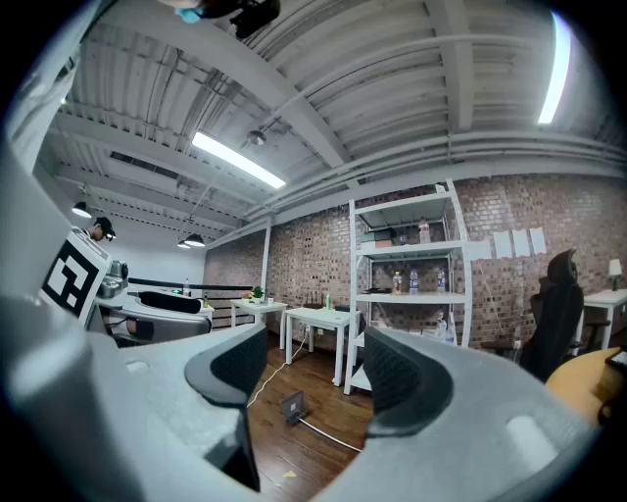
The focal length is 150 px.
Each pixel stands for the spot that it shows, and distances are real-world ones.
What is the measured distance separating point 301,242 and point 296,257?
264mm

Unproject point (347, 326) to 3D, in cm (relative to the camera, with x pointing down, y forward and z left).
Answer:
(99.4, 178.8, -41.2)

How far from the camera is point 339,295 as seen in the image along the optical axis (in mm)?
1944

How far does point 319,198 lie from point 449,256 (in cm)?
200.8

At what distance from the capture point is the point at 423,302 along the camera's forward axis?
0.918 meters

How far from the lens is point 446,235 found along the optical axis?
129.6 cm

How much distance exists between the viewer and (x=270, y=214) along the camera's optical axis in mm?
3081

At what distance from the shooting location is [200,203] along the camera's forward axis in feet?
9.111

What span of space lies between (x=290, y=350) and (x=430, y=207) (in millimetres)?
2199

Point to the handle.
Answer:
(328,434)

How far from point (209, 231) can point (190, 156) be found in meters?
3.394

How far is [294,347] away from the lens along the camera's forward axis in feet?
6.714

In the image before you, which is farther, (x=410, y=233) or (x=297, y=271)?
(x=297, y=271)

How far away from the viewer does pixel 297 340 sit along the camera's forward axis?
7.173 ft

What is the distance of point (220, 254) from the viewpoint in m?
4.416

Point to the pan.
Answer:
(292,405)

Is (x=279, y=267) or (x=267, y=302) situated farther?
(x=279, y=267)

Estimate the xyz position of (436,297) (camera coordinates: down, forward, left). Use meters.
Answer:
(0.337, 0.869, -0.871)

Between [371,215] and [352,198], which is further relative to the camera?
[352,198]
